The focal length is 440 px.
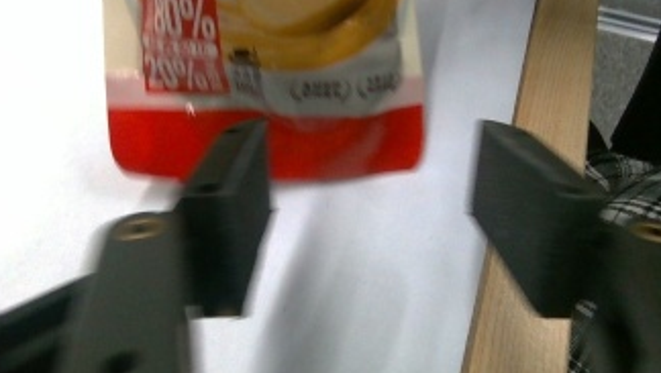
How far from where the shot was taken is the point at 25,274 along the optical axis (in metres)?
0.13

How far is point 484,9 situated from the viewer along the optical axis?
19.3cm

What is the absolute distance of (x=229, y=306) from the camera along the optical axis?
0.08 meters

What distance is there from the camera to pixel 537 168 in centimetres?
8.4

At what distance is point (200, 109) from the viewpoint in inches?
5.37

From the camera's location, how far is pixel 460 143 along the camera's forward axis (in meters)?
0.16

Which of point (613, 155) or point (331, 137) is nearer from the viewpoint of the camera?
point (331, 137)

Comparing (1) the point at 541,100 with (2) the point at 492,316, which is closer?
(2) the point at 492,316

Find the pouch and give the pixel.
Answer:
(262,43)

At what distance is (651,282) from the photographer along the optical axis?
63 millimetres

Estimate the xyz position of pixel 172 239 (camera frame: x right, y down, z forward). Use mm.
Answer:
(-24, 8, 69)

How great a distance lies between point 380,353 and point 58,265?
0.10 meters

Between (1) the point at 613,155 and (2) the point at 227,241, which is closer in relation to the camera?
(2) the point at 227,241

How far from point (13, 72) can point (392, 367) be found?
0.17m

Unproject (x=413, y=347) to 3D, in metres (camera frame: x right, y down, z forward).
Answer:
(0.023, 0.044, 0.122)

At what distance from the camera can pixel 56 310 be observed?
66 mm

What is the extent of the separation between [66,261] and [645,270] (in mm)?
142

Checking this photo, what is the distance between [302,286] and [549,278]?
0.229 feet
